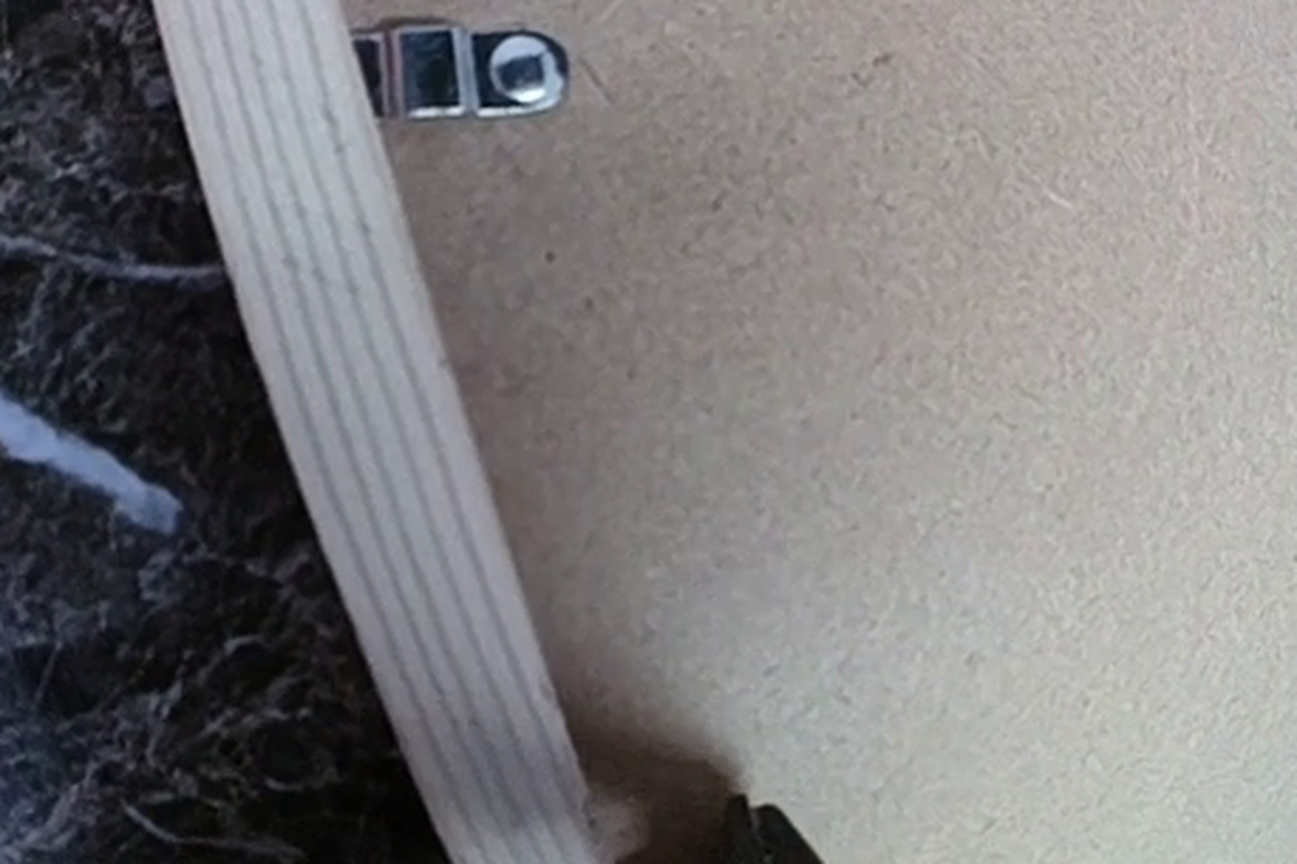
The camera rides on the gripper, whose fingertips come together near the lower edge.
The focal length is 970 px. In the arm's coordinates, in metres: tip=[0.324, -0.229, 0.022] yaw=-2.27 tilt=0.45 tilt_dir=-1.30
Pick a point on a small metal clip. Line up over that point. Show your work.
Small metal clip: pixel (429, 69)
Where the gripper would land: (556, 855)
Offset right in the picture ≈ -0.010 m
Offset up in the picture ≈ 0.079 m
Picture right, in the arm's axes = (cos(yaw), sin(yaw)) = (cos(-2.27), sin(-2.27)) = (-0.644, -0.765)
Picture up, in the arm's axes = (-sin(yaw), cos(yaw)) = (0.765, -0.644)
Move = offset right × picture right + offset up × picture up = -0.010 × (-0.644, -0.765) + 0.079 × (0.765, -0.644) = (0.067, -0.043) m
Goal = tip + move = (0.324, -0.229) + (0.067, -0.043) = (0.391, -0.272) m
Length of the move = √(0.067² + (-0.043)²) = 0.080 m
Lined up before the move (within 0.02 m)? 0.080 ≥ 0.02, so no
